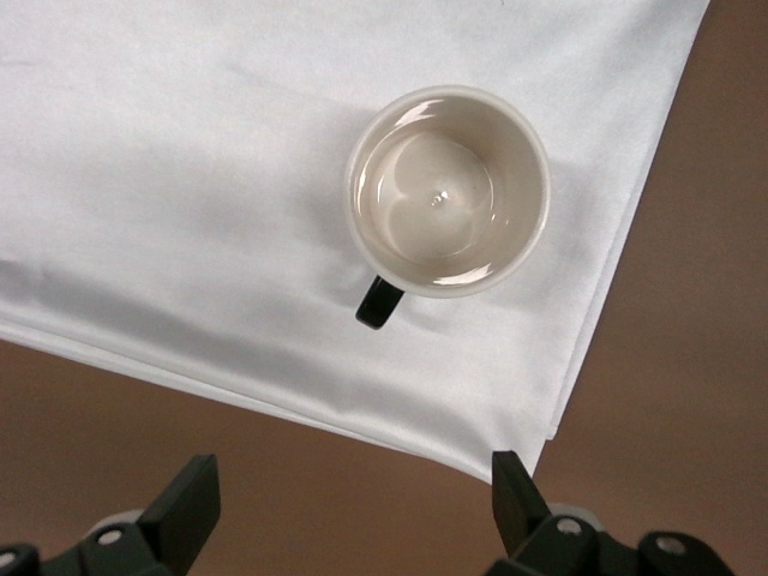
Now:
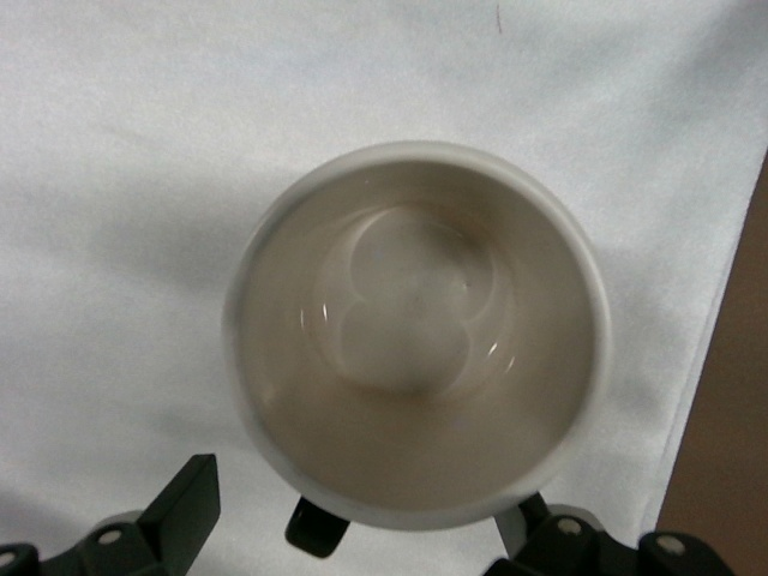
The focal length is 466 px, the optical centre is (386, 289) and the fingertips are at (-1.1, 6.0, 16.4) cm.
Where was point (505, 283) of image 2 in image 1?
[498, 186]
